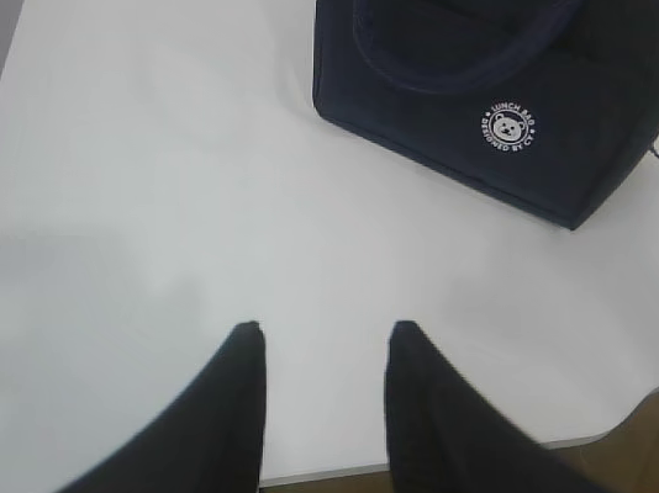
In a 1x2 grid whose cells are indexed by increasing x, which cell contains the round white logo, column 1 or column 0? column 1
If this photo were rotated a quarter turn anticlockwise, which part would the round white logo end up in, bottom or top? top
